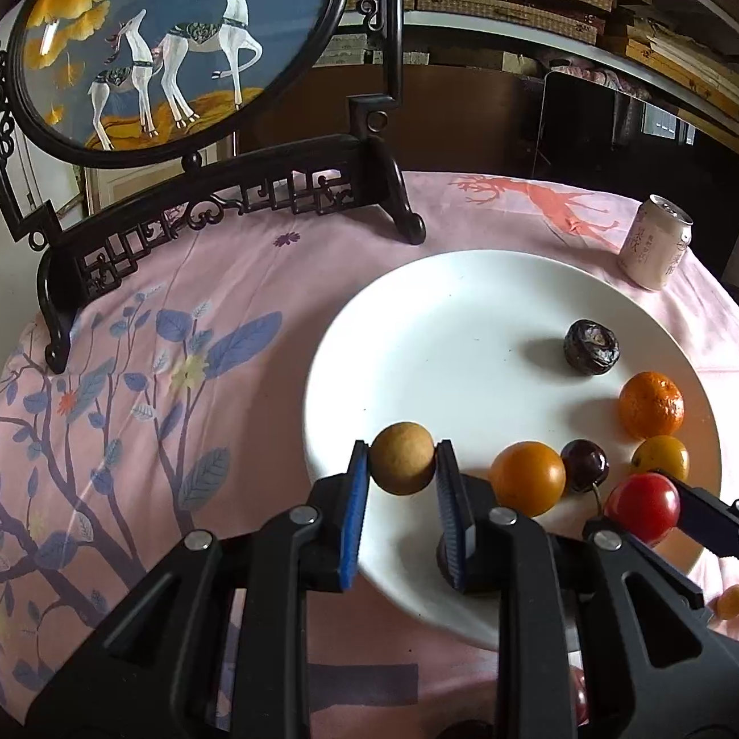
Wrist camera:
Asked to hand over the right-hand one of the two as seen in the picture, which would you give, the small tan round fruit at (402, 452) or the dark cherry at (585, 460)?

the dark cherry

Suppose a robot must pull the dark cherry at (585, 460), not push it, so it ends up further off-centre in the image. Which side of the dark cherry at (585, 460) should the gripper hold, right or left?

right

